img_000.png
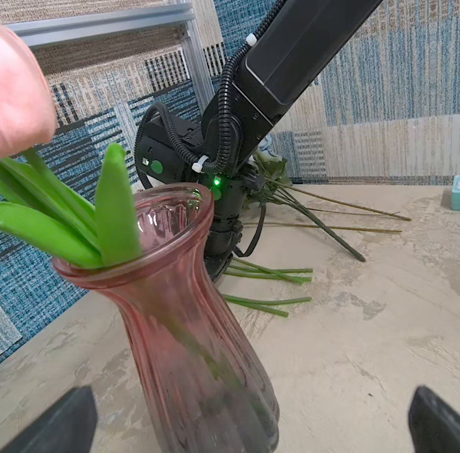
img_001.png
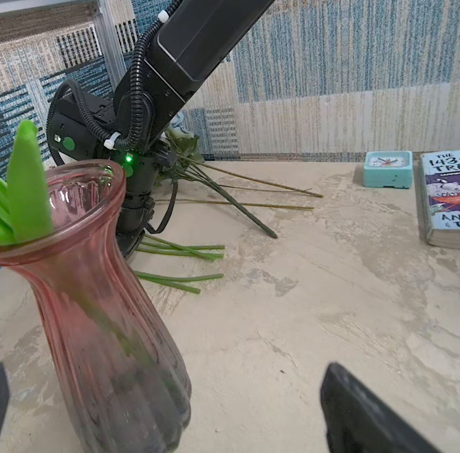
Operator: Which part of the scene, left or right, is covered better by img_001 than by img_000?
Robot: right
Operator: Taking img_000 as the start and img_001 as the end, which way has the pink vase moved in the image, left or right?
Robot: left
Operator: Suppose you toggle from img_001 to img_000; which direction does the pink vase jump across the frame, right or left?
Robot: right
